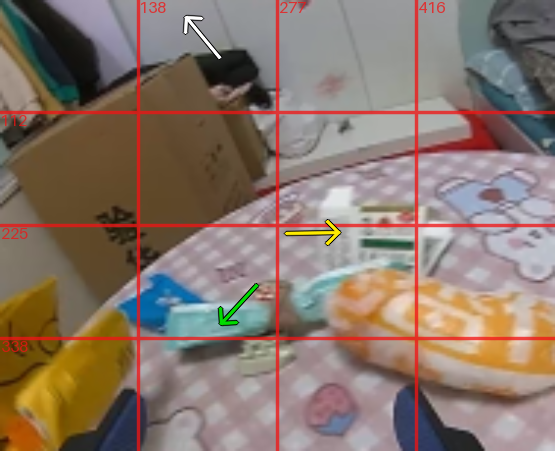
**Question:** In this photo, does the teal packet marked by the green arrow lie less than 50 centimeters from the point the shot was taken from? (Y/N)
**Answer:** Y

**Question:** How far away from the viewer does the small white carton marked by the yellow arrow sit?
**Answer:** 26 centimeters

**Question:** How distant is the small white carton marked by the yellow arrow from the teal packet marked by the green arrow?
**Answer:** 9 centimeters

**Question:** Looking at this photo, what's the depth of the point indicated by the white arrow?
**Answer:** 129 centimeters

